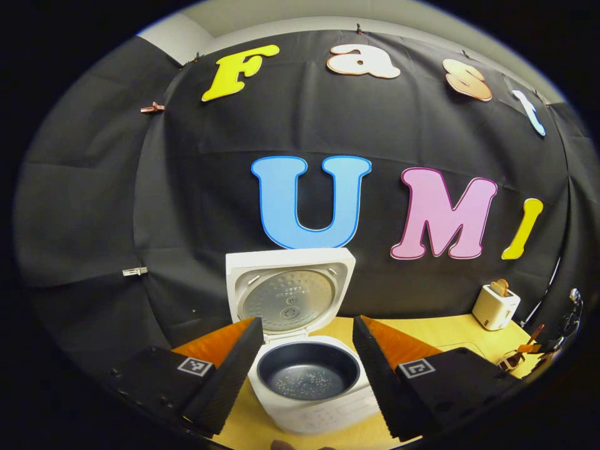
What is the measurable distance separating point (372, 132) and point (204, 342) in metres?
0.606

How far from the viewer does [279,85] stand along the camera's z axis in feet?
1.657

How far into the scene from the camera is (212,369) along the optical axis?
0.211 ft

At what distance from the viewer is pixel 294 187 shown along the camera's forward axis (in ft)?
1.845

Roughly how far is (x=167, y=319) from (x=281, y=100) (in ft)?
3.366

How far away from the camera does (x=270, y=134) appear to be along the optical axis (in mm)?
545

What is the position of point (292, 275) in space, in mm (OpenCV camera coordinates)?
(-14, 98, 333)

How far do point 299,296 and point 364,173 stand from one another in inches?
15.51

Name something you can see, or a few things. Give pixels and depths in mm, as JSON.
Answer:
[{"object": "table", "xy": [454, 330], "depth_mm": 502}]

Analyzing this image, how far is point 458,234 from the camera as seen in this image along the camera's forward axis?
19.08 inches

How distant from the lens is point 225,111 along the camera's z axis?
556 mm

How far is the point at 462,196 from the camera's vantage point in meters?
0.455

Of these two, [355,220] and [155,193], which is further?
[155,193]

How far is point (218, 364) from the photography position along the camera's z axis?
0.074 m

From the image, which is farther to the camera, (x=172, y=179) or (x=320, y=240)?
(x=172, y=179)

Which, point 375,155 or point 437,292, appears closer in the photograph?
point 375,155

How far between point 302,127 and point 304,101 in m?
0.105

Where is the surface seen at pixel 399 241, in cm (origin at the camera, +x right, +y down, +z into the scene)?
(29.2, 5.5, 53.7)
